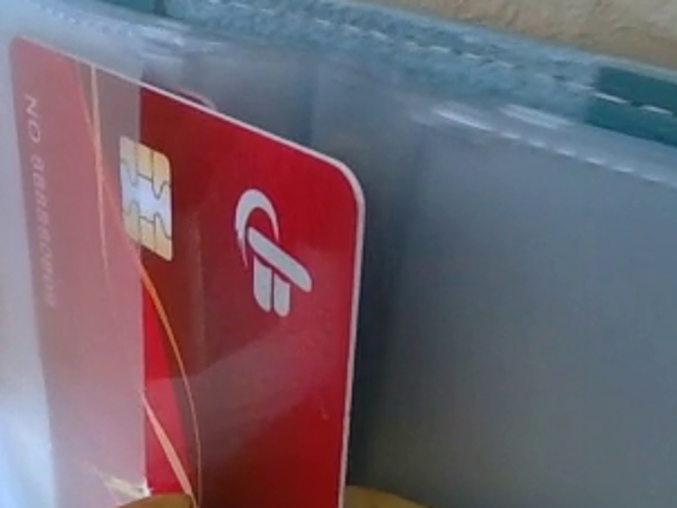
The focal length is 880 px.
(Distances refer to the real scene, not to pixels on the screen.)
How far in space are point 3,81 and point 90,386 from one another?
0.129ft

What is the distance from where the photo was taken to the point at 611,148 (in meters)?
0.071

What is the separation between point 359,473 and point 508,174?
40mm

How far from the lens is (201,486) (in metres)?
0.096

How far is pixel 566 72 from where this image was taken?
73 millimetres

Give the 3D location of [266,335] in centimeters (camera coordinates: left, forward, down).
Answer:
(0.7, 8.0, 0.7)

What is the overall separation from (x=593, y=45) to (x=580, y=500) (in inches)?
1.59

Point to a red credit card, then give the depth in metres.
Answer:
[243, 330], 0.083 metres

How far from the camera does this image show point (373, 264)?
0.287ft

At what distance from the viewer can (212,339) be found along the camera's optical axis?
8.7 cm

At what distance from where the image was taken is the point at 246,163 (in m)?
0.076

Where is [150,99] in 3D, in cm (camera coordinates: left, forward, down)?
(1.8, 8.3, -1.5)

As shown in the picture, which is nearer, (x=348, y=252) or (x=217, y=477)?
(x=348, y=252)

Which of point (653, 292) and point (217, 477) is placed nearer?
point (653, 292)

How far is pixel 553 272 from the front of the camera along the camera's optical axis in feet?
0.250

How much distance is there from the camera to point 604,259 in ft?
0.241
